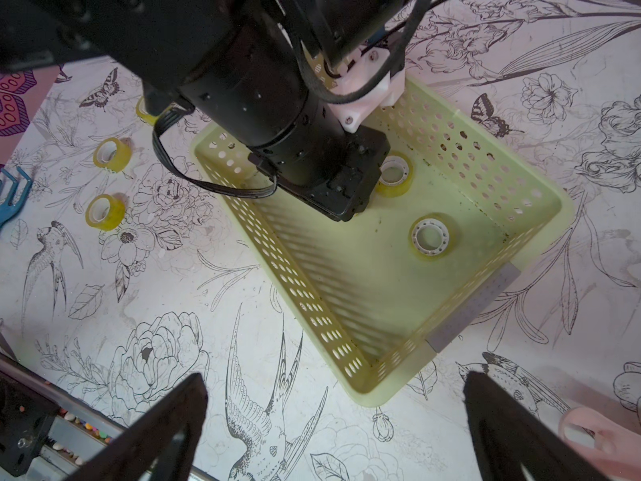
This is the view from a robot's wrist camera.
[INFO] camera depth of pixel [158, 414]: 7.9 cm
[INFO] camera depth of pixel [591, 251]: 24.2 cm
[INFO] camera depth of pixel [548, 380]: 22.7 cm
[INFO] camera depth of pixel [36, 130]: 51.5 cm
